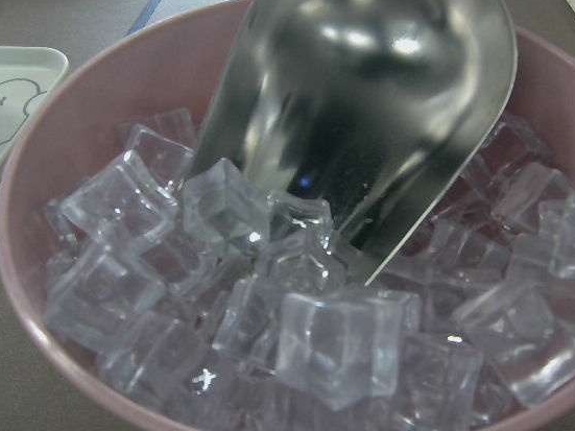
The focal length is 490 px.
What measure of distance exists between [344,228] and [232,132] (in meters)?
0.060

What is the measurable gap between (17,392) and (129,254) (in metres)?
0.112

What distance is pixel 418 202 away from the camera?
7.08 inches

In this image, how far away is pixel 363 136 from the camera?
0.187 metres

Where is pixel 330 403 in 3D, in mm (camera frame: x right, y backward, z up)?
(10, -116, -45)

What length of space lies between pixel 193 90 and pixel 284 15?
0.194ft

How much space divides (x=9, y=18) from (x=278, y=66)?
0.344m

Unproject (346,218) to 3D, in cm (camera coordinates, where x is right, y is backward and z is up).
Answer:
(2.3, -18.6, -0.1)

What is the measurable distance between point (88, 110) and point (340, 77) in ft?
0.323

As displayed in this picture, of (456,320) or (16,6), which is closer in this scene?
(456,320)

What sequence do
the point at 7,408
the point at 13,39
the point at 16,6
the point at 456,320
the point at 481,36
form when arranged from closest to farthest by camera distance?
the point at 456,320
the point at 481,36
the point at 7,408
the point at 13,39
the point at 16,6

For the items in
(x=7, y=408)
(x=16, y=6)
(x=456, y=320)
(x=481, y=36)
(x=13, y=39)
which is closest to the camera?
(x=456, y=320)

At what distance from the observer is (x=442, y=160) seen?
0.180 metres

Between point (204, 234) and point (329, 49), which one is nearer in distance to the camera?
point (204, 234)

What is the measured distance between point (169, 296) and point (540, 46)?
6.56 inches

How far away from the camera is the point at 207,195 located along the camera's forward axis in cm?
16.7

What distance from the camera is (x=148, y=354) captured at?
0.400ft

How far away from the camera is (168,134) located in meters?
0.212

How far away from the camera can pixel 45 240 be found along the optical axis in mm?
153

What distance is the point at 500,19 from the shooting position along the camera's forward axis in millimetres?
178

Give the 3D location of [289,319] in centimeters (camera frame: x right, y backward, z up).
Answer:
(0.1, -12.5, -2.7)

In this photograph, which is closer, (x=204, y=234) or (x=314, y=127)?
(x=204, y=234)

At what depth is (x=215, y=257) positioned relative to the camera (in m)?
0.160
